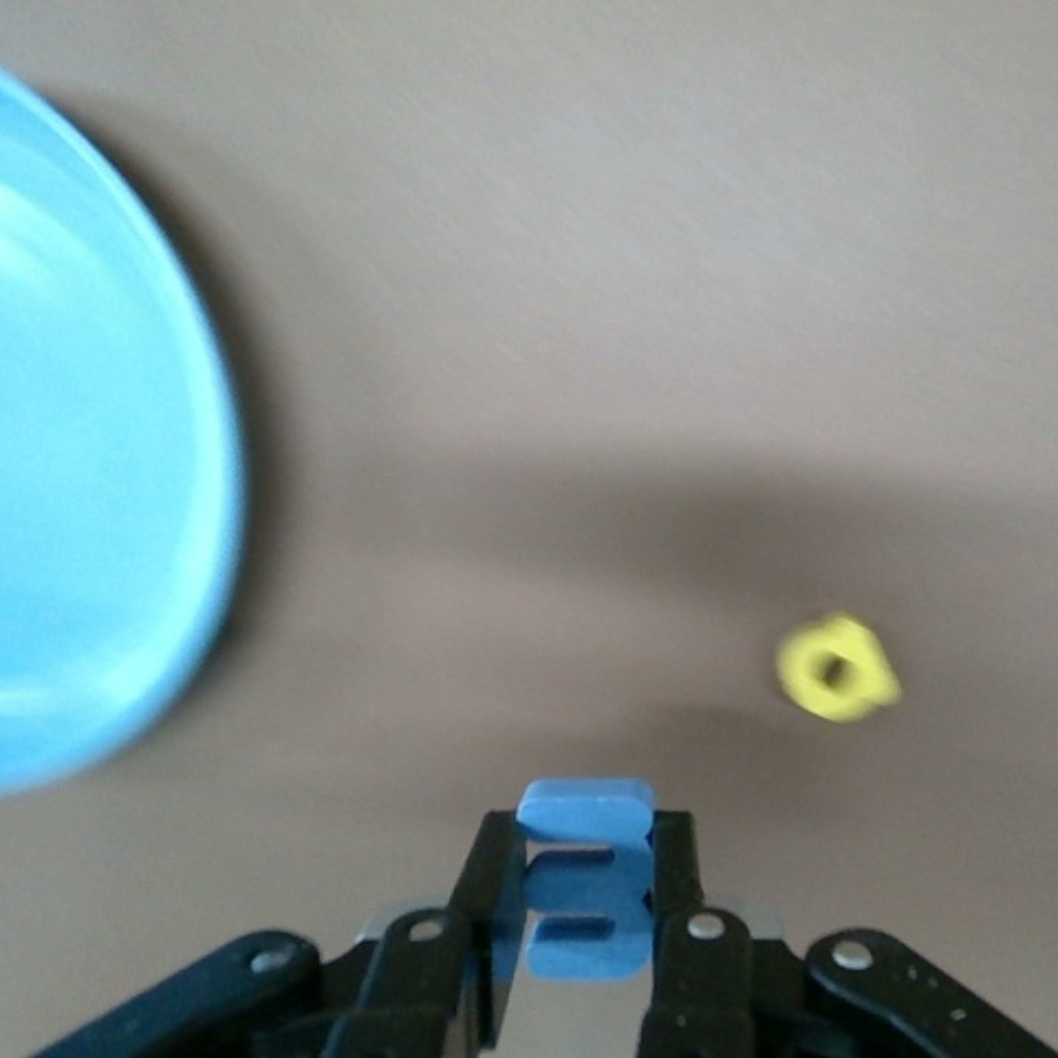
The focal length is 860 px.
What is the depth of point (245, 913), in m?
0.266
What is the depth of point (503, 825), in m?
0.153
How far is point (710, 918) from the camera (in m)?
0.119
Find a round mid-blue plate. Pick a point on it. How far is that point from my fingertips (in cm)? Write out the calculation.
Where the fingertips would meet: pixel (585, 861), depth ≈ 16.4 cm
Round mid-blue plate: pixel (82, 406), depth ≈ 22.9 cm
Forward = object depth - fingertip depth = 22.9 - 16.4 = 6.5 cm
Right of the fingertips ≈ -14.0 cm
Down from the fingertips ≈ -9.8 cm
Straight-line distance = √(forward² + right² + down²) = √(6.5² + (-14.0)² + (-9.8)²) = 18.3 cm
